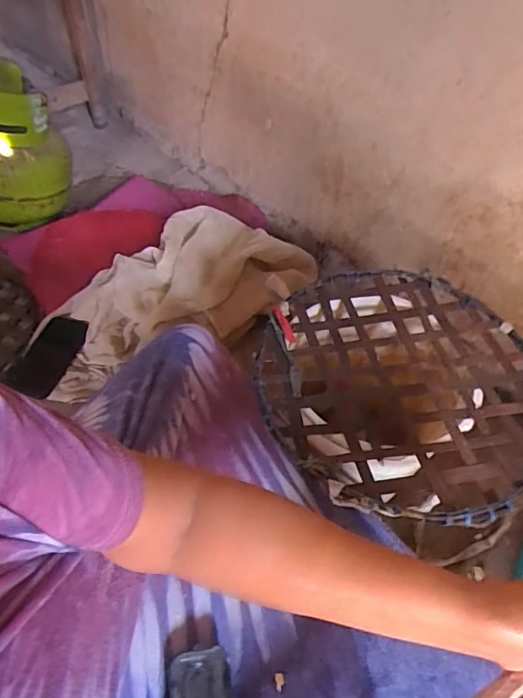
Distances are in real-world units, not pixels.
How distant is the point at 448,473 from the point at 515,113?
476 mm

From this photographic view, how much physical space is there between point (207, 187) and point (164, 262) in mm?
398

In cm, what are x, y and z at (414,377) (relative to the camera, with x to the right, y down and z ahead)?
(18.3, 3.5, 60.4)

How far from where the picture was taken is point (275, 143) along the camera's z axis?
107.4 cm

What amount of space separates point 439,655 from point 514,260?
571 millimetres

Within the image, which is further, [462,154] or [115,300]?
[115,300]

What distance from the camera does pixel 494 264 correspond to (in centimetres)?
80.3

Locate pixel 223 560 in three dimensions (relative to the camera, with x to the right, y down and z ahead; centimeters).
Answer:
(-2.8, 15.2, 35.4)

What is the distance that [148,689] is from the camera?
0.402 meters

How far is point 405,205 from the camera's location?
2.893 ft

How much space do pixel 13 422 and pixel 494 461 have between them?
47.4cm

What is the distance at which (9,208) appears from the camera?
1.098 meters

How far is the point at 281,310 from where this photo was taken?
0.654 m

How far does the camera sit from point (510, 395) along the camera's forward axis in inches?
23.32

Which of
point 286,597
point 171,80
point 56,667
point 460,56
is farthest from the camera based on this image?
point 171,80

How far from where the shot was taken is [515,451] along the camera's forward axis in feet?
1.777

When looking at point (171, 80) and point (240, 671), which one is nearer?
point (240, 671)

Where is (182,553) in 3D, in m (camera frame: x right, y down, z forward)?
(-0.057, 0.148, 0.354)

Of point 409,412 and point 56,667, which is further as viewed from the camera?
point 409,412

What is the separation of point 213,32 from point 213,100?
0.507 ft

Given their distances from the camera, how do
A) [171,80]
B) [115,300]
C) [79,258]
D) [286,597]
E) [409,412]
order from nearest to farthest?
[286,597]
[409,412]
[115,300]
[79,258]
[171,80]

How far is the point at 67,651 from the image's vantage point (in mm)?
318

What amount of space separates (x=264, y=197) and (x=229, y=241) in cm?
19.0
